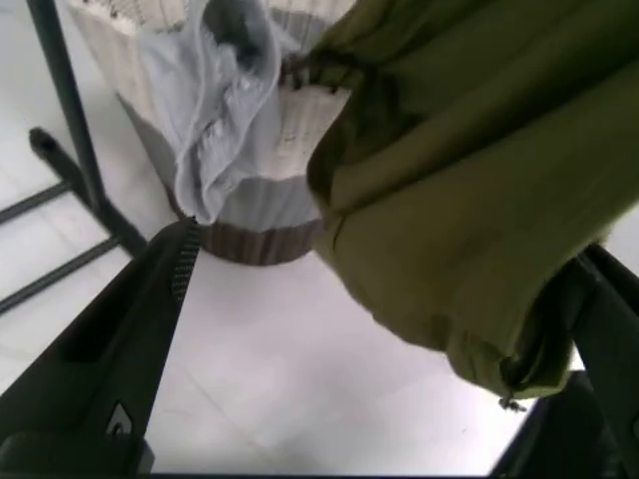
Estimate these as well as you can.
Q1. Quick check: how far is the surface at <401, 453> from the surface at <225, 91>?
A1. 67.3 cm.

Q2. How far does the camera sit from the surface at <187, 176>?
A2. 42.8 cm.

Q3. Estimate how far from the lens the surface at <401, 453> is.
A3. 75.3 cm.

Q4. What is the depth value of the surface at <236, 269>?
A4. 82.3 cm.

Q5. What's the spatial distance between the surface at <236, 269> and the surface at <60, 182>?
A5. 35.5 cm.

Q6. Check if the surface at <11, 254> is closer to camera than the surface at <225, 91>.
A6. No.

